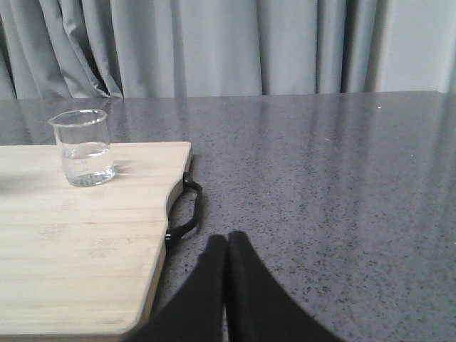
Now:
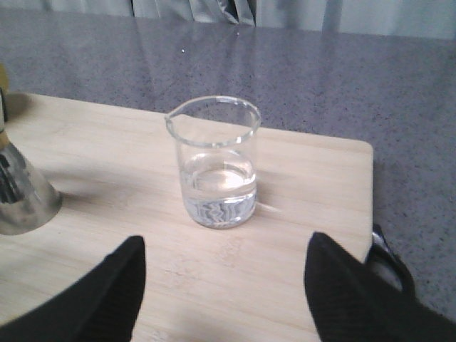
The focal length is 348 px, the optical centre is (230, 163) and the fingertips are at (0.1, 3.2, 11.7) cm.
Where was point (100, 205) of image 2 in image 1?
[6, 189]
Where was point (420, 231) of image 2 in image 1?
[216, 178]
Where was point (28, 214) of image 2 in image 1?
out of view
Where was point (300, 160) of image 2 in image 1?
[146, 153]
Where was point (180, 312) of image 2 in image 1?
[66, 216]
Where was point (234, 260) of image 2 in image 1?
[99, 195]
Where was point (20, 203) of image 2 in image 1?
out of view
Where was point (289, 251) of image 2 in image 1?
[133, 187]
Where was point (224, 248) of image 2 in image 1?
[93, 192]
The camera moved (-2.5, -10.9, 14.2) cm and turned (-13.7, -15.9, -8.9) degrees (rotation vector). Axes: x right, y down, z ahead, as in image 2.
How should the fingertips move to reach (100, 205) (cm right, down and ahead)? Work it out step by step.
Same point in image 1: (6, 189)
Lens distortion: small
Without the rotation = (6, 189) rotated by (13.7, 15.9, 8.9) degrees = (126, 82)
Disparity in y = 82 − 205 = -123 px
Pixels from centre = 82 − 163 = -81 px
Depth = (focal length × move down − pixels from centre × move ahead) ÷ disparity = (348 × (-10.9) − (-81) × 14.2) ÷ (-123) = (-3793.2 − (-1150.2)) ÷ (-123) = -2643 ÷ (-123) = 21.5 cm
Right of the camera = (x − centre x) × depth ÷ focal length = (100 − 230) × 21.5 ÷ 348 = -8.0 cm
Down from the camera = (y − centre y) × depth ÷ focal length = (205 − 163) × 21.5 ÷ 348 = 2.6 cm
From the fingertips = (right, down, depth) − fingertips = (-8.0, 2.6, 21.5) − (0.1, 3.2, 11.7) = (-8.1, -0.6, 9.8) cm
Is that point where the fingertips would close? no
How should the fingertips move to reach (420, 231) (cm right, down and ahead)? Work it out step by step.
Same point in image 1: (216, 178)
Lens distortion: small
Without the rotation = (216, 178) rotated by (13.7, 15.9, 8.9) degrees = (319, 98)
Disparity in y = 98 − 231 = -133 px
Pixels from centre = 98 − 163 = -65 px
Depth = (focal length × move down − pixels from centre × move ahead) ÷ disparity = (348 × (-10.9) − (-65) × 14.2) ÷ (-133) = (-3793.2 − (-923)) ÷ (-133) = -2870.2 ÷ (-133) = 21.6 cm
Right of the camera = (x − centre x) × depth ÷ focal length = (420 − 230) × 21.6 ÷ 348 = 11.8 cm
Down from the camera = (y − centre y) × depth ÷ focal length = (231 − 163) × 21.6 ÷ 348 = 4.2 cm
From the fingertips = (right, down, depth) − fingertips = (11.8, 4.2, 21.6) − (0.1, 3.2, 11.7) = (11.7, 1.0, 9.9) cm
Is that point where the fingertips would close? no
